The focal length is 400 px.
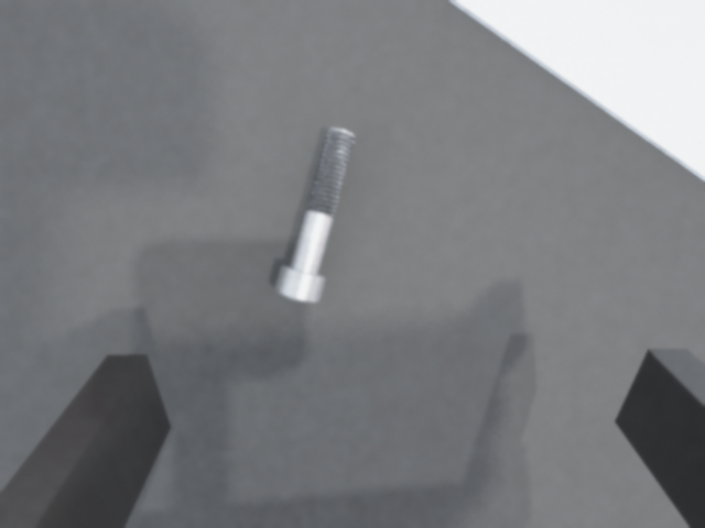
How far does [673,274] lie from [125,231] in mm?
176

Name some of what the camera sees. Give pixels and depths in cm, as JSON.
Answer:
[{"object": "bolt", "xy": [317, 222], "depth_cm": 10.3}]

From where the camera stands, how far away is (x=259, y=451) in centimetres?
11.5

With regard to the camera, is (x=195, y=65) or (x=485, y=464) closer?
(x=195, y=65)

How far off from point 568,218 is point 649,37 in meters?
0.064

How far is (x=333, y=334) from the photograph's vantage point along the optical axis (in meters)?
0.117

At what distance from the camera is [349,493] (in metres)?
0.121

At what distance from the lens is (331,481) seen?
120 millimetres

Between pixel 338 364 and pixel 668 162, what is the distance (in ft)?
0.426

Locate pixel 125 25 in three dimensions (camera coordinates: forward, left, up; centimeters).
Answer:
(10.1, 5.8, 6.1)

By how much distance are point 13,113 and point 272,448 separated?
110 mm

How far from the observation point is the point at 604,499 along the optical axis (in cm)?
14.0

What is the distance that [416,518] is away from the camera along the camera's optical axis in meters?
0.126

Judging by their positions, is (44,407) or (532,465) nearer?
(44,407)

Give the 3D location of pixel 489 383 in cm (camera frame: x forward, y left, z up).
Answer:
(12.8, -4.4, -3.8)

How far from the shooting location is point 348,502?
0.121m

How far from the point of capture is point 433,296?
122 millimetres

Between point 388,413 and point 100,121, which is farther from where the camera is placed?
point 388,413
